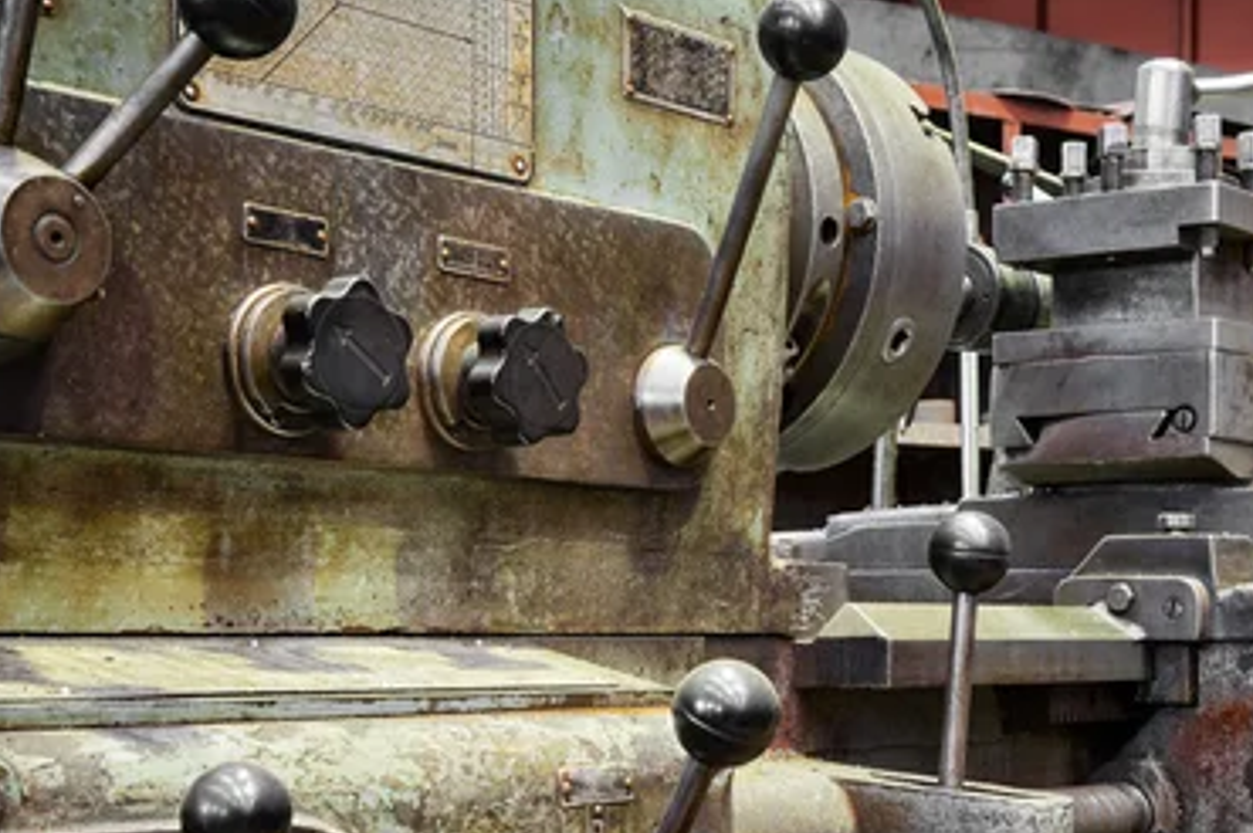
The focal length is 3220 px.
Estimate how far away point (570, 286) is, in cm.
173.6
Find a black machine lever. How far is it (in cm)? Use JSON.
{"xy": [689, 367], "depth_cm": 176.8}
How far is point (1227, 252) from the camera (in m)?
2.341
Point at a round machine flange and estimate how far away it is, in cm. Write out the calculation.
Position in the image: (865, 262)
Edge pixels: (844, 458), (882, 69)
Apparent size = √((882 − 844)² + (458 − 69)²) = 391 px
Real size ≈ 24.4 cm
Distance from the camera = focal length × real size / apparent size = 3220 × 24.4 / 391 = 200.9 cm
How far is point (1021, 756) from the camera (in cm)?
211.6
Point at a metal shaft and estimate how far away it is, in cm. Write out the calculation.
Position in the image: (743, 218)
Edge pixels: (695, 357), (787, 79)
Apparent size = √((787 − 695)² + (357 − 79)²) = 293 px
Real size ≈ 15.6 cm
Distance from the camera = focal length × real size / apparent size = 3220 × 15.6 / 293 = 171.4 cm
